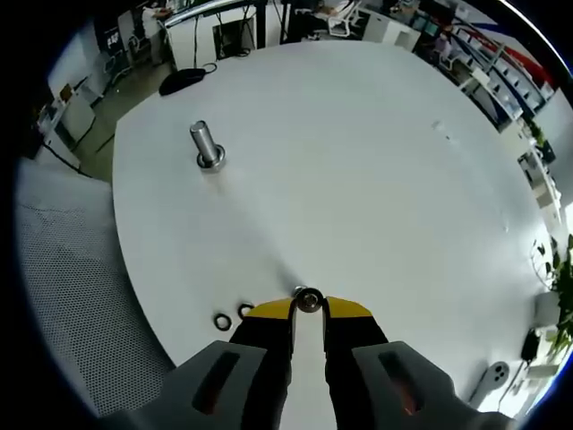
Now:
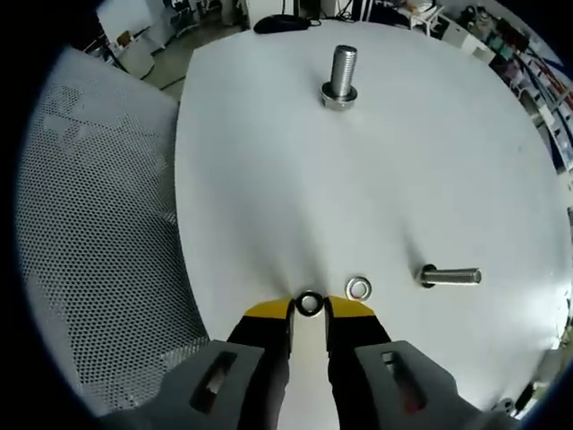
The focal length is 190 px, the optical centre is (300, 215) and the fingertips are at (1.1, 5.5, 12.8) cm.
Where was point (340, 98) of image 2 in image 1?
[212, 163]
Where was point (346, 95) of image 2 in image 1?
[215, 158]
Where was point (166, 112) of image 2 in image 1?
[104, 195]
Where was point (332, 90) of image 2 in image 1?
[204, 158]
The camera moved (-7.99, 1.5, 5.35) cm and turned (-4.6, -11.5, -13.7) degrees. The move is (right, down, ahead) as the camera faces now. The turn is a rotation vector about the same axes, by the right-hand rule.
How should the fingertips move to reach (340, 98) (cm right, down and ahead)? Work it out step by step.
Same point in image 1: (212, 163)
Lens distortion: too large to triangulate
Depth ~ 15.1 cm
Right of the camera ~ 3.7 cm
Down from the camera ~ -10.9 cm
Offset = (right, down, depth) - fingertips = (3.7, -10.9, 15.1) - (1.1, 5.5, 12.8) = (2.6, -16.4, 2.3) cm
If I closed now, would that point be between the fingertips? no
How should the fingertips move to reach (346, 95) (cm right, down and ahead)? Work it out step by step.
Same point in image 1: (215, 158)
Lens distortion: too large to triangulate
Depth ~ 15.0 cm
Right of the camera ~ 4.3 cm
Down from the camera ~ -11.4 cm
Offset = (right, down, depth) - fingertips = (4.3, -11.4, 15.0) - (1.1, 5.5, 12.8) = (3.2, -16.9, 2.2) cm
If I closed now, would that point be between the fingertips? no
